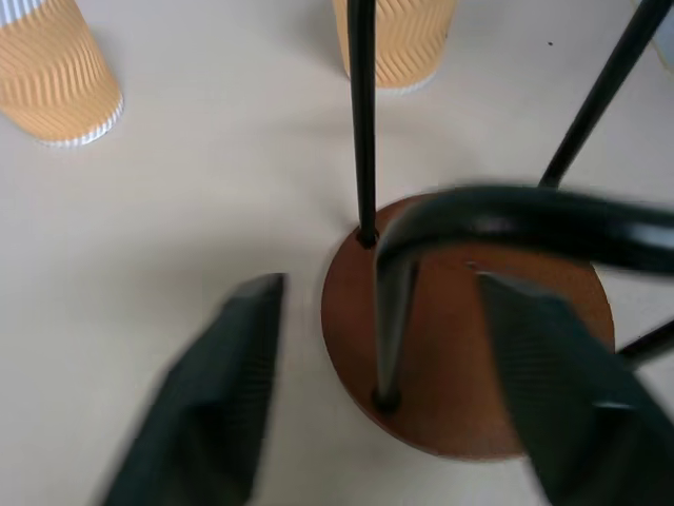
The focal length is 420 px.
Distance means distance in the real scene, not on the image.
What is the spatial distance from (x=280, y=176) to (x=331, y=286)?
67mm

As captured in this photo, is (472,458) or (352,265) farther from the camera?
(352,265)

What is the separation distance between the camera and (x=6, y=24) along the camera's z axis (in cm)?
16.7

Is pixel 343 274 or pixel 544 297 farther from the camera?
pixel 343 274

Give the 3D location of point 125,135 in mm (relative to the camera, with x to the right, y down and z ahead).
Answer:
(-118, -67, 229)

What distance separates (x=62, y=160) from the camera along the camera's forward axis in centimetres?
22.4

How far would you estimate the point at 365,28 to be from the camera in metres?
0.10

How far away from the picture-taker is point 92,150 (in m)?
0.23

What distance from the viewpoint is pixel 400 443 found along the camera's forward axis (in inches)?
5.58

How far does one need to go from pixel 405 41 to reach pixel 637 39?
0.11 m

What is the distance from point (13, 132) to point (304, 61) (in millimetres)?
173

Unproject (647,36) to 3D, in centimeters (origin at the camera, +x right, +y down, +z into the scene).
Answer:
(8.5, -6.1, 11.3)

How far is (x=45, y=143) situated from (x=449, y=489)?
26.2cm

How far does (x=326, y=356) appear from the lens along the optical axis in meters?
0.16

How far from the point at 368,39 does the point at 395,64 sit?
12.7 centimetres

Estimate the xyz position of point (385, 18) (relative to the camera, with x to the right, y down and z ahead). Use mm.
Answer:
(22, -108, 188)

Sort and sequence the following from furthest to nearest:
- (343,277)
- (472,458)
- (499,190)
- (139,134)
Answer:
(139,134)
(343,277)
(472,458)
(499,190)

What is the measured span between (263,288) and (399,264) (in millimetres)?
37

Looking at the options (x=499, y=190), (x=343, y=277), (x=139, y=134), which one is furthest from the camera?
(x=139, y=134)

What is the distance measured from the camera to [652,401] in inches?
2.48

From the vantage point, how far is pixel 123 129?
0.759 feet

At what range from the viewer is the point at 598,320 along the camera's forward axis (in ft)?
0.49
